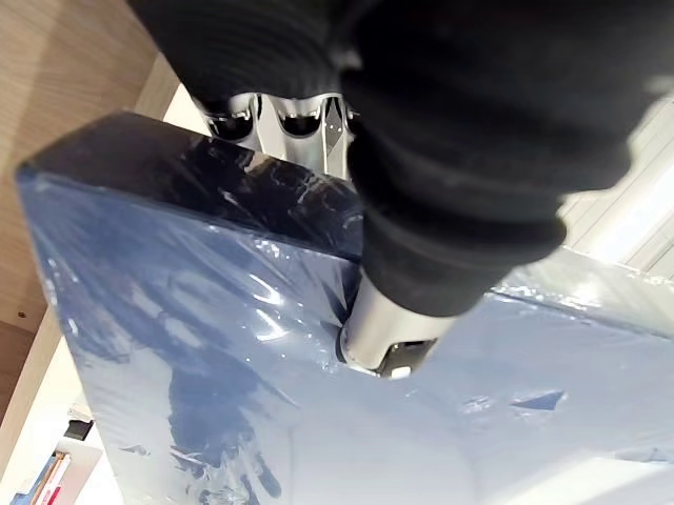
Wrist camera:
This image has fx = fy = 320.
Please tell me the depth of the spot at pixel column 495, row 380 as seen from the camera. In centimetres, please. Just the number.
12.2
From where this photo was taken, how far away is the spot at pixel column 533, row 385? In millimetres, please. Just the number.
122
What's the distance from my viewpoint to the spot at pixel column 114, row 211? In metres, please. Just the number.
0.087
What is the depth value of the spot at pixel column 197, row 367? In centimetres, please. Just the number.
13.0
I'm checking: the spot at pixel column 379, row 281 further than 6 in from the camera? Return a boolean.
false
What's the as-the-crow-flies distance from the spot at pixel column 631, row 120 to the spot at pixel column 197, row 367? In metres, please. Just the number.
0.146
